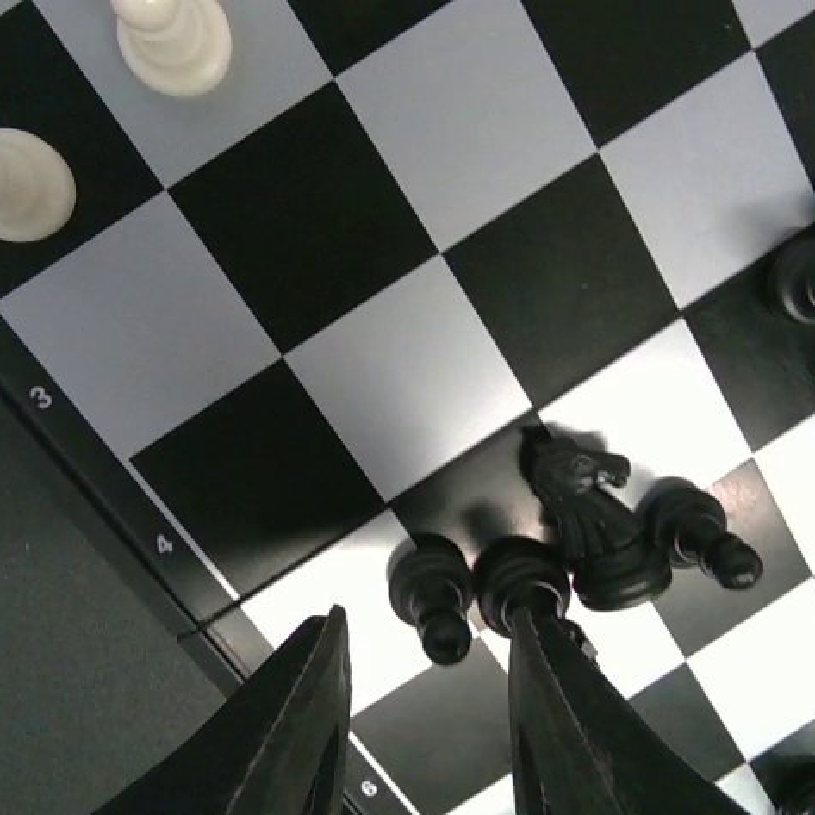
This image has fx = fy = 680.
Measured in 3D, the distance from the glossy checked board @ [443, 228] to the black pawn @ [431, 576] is 2.3 inches.
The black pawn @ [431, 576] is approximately 0.6 inches in width.
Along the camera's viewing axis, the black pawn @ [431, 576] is 4.7 inches out.
